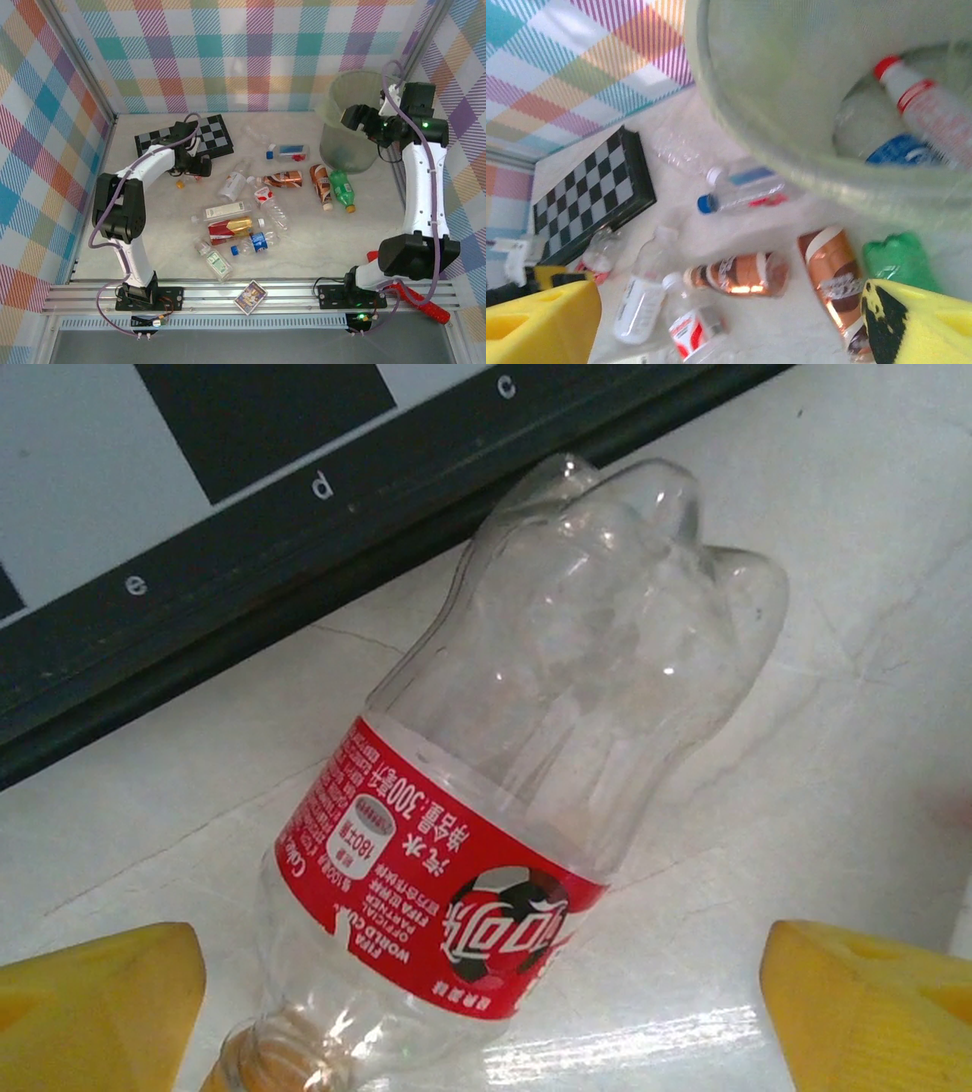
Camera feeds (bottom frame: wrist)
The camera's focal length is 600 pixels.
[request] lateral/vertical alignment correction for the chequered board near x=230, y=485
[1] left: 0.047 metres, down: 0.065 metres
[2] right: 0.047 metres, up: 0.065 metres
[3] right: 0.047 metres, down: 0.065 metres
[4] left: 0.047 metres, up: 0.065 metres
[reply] [4] left: 0.047 metres, up: 0.065 metres
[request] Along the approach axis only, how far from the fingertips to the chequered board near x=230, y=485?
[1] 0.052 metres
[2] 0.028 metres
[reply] [1] 0.052 metres
